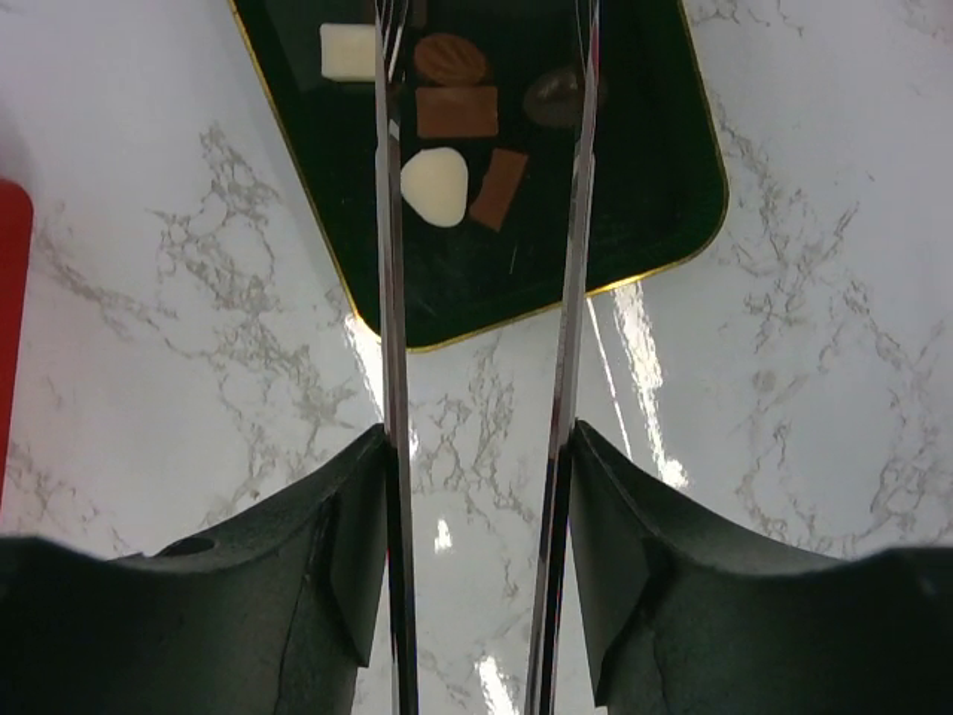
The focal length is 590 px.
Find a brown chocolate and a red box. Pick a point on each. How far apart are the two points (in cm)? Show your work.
Brown chocolate: at (508, 164), depth ≈ 26.0 cm
Red box: at (15, 201), depth ≈ 27.8 cm
Gap in the image plane ≈ 23.7 cm
Depth gap = 27.8 - 26.0 = 1.8 cm
Distance = √(gap in the image plane² + depth gap²) = √(23.7² + 1.8²) = 23.8 cm
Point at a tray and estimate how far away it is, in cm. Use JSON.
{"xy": [478, 279], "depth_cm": 29.2}
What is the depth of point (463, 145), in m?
0.267
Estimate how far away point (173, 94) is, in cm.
27.6
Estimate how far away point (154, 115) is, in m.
0.278
